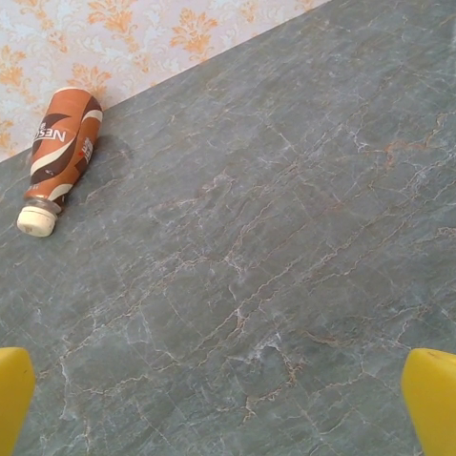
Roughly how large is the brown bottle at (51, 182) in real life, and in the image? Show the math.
Physical size ≈ 16.6 cm
Endpoints: (34, 236), (81, 89)
Size in the image = √((81 − 34)² + (236 − 89)²) = 154 px
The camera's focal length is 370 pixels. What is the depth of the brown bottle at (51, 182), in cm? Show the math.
Depth = focal length × physical size ÷ size in the image = 370 × 16.6 ÷ 154 = 39.9 cm
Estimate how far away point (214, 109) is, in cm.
40.0
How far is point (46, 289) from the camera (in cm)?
32.7
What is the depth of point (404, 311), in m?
0.216
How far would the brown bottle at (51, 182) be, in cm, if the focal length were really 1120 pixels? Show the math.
Depth = focal length × physical size ÷ size in the image = 1120 × 16.6 ÷ 154 = 120.7 cm
